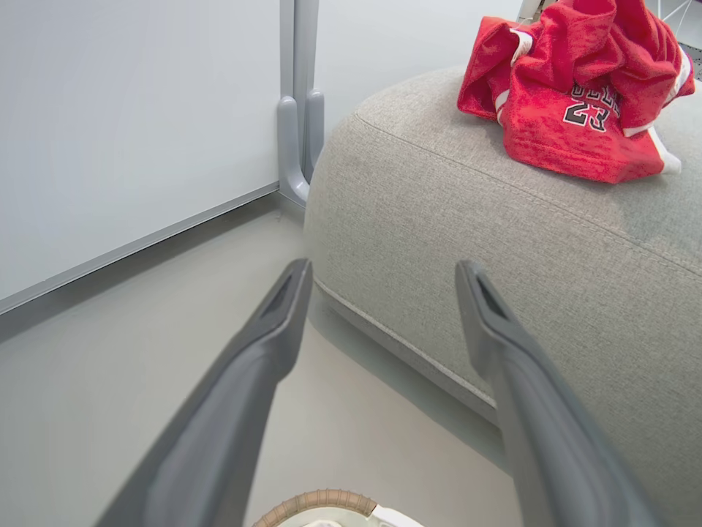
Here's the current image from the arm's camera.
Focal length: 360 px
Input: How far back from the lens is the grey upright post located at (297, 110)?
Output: 63.1 centimeters
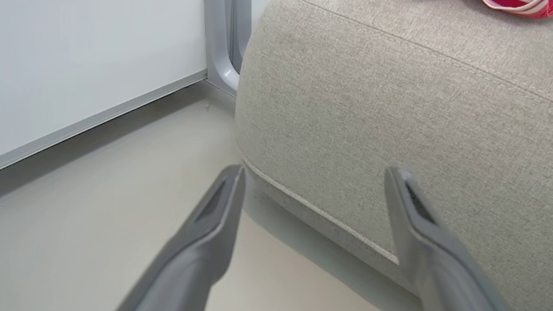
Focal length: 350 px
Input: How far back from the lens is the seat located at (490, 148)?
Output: 25.9 centimeters
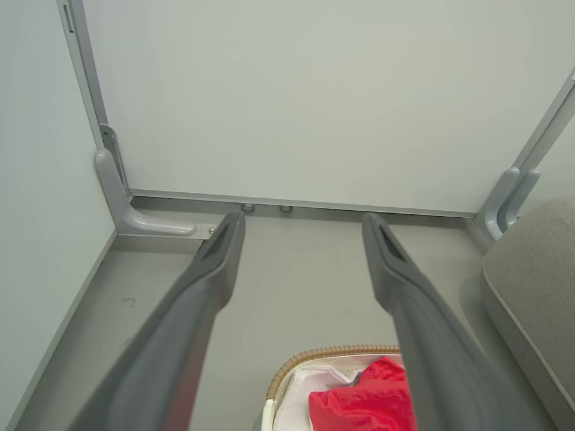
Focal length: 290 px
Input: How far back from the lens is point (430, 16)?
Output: 49.8 centimeters
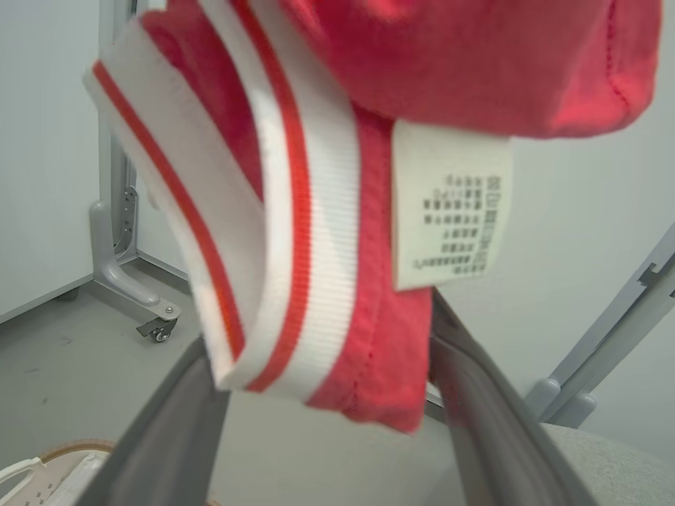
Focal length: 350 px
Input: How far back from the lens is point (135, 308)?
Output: 77.9 centimeters
